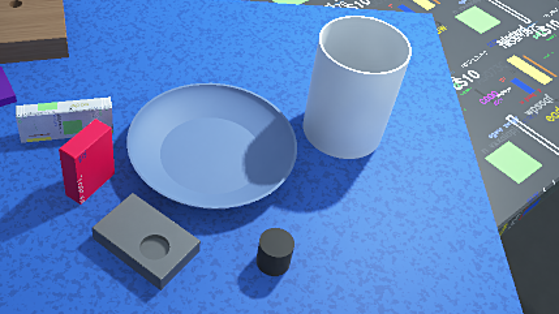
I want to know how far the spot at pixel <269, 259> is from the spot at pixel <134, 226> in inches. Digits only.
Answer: 4.3
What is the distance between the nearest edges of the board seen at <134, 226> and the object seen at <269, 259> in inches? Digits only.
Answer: 1.8
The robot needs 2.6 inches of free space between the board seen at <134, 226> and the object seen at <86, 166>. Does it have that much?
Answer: No.
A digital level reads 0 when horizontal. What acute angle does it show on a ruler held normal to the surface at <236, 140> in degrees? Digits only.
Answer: 90
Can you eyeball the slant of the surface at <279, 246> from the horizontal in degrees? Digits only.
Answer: 0
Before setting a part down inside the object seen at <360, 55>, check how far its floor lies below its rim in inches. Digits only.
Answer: 3.8
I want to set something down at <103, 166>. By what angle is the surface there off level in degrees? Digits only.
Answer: 90
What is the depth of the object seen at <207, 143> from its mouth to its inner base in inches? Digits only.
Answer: 0.7
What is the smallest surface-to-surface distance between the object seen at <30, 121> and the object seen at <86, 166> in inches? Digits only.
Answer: 1.4
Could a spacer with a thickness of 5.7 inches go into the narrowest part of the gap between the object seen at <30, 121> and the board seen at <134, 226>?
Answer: No.
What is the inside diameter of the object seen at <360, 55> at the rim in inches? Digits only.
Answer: 3.0
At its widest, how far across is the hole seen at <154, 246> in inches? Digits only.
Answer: 0.9
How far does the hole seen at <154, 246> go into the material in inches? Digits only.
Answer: 0.2
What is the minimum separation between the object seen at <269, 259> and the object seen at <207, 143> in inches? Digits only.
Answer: 1.3
